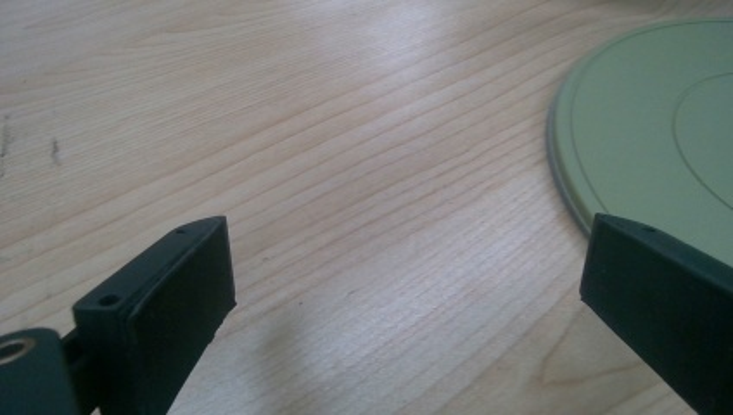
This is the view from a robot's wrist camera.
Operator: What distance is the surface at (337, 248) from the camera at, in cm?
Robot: 13.2
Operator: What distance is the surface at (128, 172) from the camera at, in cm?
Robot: 15.6
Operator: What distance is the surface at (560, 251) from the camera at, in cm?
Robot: 12.5
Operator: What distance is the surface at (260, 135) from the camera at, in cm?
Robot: 16.2
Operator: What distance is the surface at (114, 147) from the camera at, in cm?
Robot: 16.4
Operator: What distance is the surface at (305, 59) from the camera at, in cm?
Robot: 18.7
